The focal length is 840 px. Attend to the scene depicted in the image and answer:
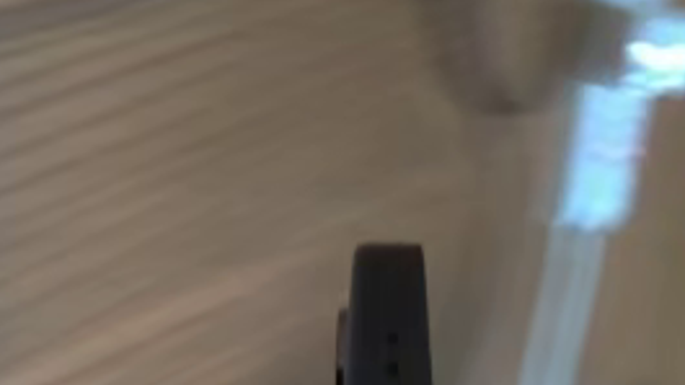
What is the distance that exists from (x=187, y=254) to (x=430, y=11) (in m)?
0.148

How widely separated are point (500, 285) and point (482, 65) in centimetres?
15.5

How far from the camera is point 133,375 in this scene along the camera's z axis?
0.248 m

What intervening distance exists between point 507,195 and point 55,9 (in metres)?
0.310

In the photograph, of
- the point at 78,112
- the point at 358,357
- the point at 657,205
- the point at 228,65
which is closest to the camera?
the point at 358,357

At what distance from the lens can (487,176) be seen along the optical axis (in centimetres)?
43.3

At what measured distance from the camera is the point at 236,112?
0.843 feet

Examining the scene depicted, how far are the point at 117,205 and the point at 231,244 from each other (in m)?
0.052

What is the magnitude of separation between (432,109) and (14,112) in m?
0.203

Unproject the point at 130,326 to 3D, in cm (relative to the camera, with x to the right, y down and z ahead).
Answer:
(-6.0, 3.9, 24.3)

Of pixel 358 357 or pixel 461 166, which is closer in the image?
pixel 358 357

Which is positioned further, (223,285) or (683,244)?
(683,244)

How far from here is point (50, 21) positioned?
19.7 cm

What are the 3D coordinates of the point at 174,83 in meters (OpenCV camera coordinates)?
(-0.045, -0.029, 0.233)

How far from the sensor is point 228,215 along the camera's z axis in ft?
0.877

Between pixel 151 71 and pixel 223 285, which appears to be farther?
pixel 223 285

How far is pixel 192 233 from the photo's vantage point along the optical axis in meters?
0.254

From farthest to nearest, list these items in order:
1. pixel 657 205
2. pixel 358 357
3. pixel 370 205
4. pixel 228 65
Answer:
pixel 657 205 > pixel 370 205 > pixel 228 65 > pixel 358 357

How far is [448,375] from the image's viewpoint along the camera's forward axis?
0.460 meters

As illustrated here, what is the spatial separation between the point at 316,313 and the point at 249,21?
0.123 meters

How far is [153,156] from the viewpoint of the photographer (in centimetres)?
23.3

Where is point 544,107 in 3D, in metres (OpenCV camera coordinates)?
(0.115, -0.048, 0.475)

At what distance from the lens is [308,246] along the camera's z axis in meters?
0.308
